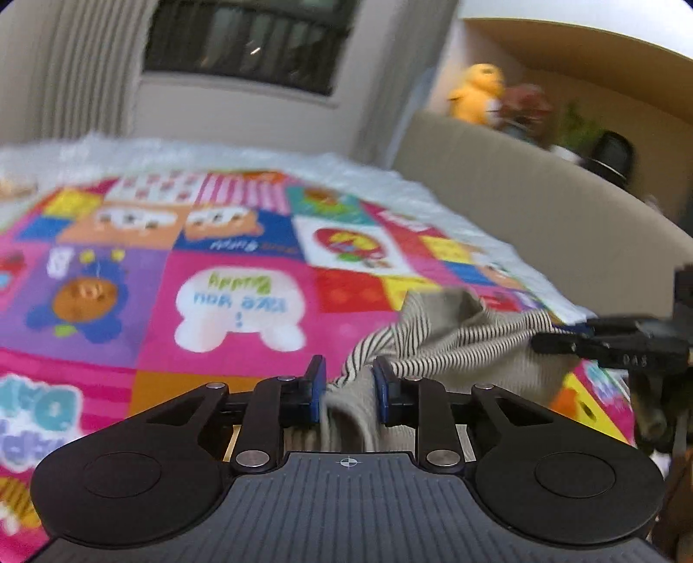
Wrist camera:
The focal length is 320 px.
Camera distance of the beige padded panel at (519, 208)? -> 84.4 centimeters.
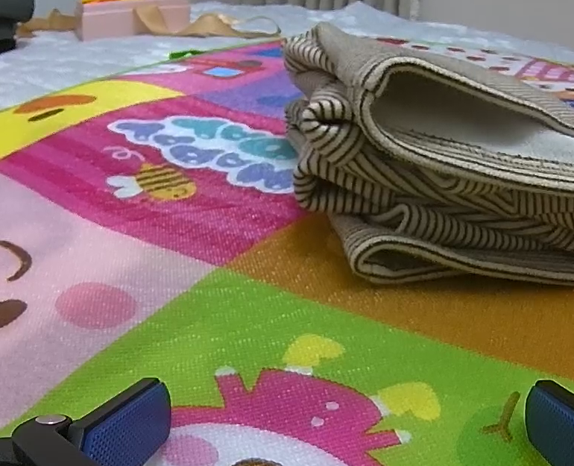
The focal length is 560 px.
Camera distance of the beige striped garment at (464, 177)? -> 18.4 centimeters.
